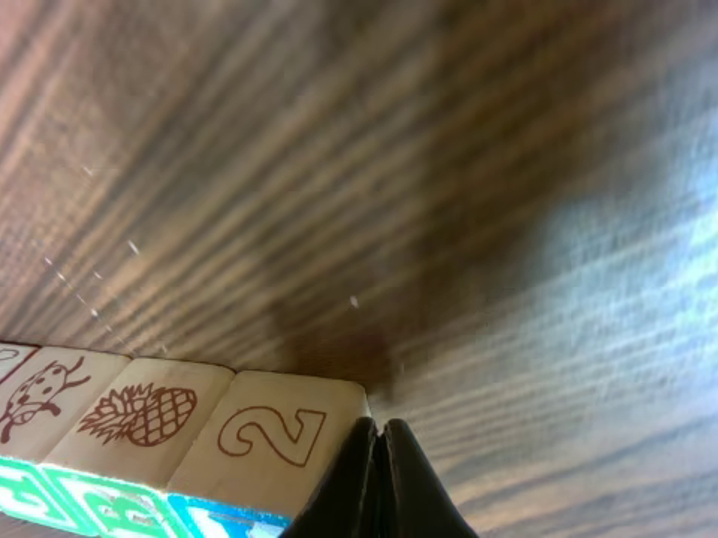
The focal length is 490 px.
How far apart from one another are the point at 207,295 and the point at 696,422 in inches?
3.65

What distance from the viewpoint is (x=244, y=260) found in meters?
0.090

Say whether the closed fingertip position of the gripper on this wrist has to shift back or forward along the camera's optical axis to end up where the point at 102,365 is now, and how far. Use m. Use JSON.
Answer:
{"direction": "forward", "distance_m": 0.023}

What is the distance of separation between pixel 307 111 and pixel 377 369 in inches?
2.04

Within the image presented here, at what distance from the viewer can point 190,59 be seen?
2.74 inches

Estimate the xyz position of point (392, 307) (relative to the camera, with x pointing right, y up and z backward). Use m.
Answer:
(0.006, -0.007, -0.086)

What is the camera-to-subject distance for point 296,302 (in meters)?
0.092

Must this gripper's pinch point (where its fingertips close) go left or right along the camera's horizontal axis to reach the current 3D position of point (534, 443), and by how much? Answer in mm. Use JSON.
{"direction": "right", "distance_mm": 32}

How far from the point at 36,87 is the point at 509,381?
9.5 cm

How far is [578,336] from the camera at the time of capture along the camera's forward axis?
0.078 meters

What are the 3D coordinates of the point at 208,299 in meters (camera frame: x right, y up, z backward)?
(-0.030, -0.006, -0.099)

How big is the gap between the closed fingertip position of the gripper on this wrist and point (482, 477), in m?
0.030

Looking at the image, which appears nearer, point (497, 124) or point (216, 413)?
point (497, 124)

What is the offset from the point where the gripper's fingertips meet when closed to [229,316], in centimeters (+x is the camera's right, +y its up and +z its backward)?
(-3.0, 2.5, -0.5)

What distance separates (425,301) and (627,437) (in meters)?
0.046

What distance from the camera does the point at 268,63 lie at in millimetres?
67

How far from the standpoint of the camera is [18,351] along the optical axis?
0.423 feet

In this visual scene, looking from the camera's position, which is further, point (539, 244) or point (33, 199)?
point (33, 199)

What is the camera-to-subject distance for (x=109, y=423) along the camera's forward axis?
0.103 meters

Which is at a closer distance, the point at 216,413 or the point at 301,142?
the point at 301,142

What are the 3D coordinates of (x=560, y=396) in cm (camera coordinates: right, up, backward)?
(3.7, -2.3, -8.7)

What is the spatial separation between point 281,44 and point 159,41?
0.019 meters

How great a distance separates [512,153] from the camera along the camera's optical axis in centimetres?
6.4

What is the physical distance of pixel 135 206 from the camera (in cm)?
9.0
